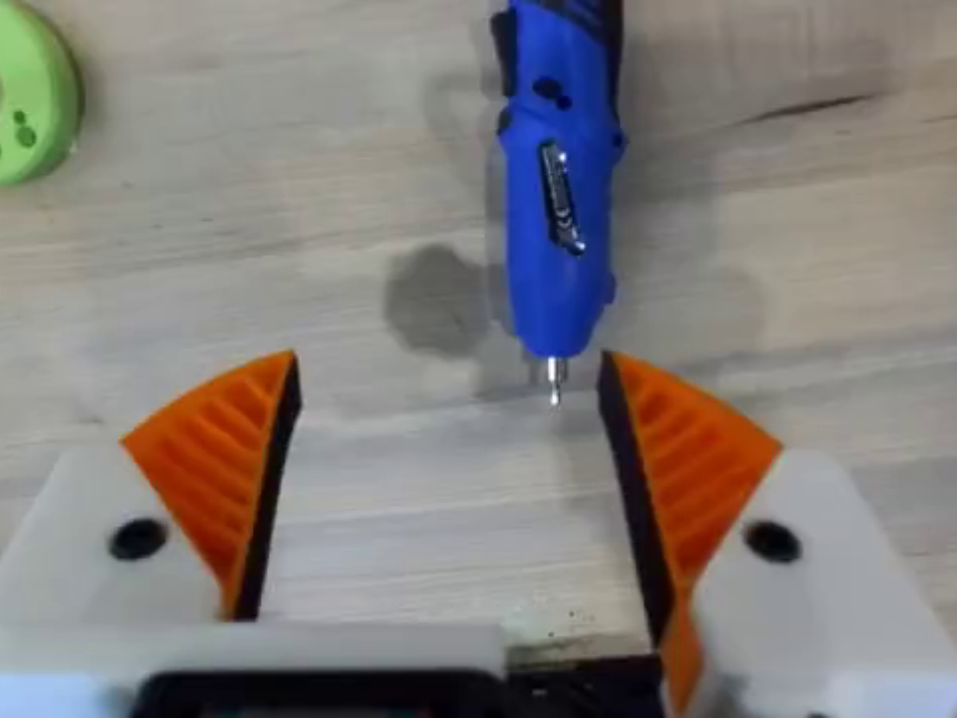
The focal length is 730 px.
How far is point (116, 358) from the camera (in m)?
0.383
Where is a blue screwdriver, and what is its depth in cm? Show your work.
Position in the image: (559, 36)
Edge pixels: (507, 203), (610, 199)
Apparent size = √((610 - 507)² + (203 - 199)²) = 103 px
True size ≈ 4.5 cm
Depth = focal length × true size / apparent size = 730 × 4.5 / 103 = 31.9 cm
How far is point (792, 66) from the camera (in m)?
0.329
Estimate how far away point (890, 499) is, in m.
0.374
